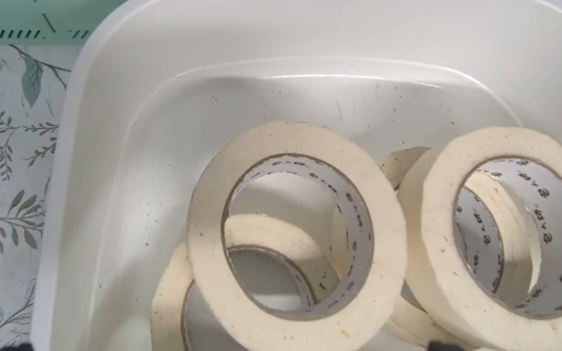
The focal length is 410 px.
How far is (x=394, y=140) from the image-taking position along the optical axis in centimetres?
32.1

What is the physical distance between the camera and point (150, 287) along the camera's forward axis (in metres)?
0.270

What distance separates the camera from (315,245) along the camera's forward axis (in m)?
0.259

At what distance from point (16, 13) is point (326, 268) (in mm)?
258

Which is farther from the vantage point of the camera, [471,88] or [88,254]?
[471,88]

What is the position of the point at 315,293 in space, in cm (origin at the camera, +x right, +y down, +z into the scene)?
(1.8, 6.3, 25.3)

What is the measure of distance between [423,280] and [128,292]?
0.179 metres

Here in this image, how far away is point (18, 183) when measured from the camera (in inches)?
10.54

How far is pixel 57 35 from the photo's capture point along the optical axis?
0.913 ft

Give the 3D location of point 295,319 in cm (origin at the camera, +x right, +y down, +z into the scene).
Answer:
(0.5, 6.6, 21.5)

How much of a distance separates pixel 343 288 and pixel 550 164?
0.443 feet

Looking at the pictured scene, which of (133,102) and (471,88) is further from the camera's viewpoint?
(471,88)

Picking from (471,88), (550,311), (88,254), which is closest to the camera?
(88,254)

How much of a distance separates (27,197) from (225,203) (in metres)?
0.154

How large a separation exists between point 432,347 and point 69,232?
0.164 metres

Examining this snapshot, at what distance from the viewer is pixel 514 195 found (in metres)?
0.290

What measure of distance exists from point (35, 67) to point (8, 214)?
10.4 cm

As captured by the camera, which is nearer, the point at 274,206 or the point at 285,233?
the point at 285,233

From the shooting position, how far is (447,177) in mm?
244

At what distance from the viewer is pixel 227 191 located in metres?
0.220

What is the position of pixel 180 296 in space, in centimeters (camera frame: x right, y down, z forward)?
(-6.0, 6.5, 23.9)

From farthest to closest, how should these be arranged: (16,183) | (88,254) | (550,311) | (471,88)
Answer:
(471,88) → (16,183) → (550,311) → (88,254)

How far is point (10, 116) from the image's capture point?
0.275 meters
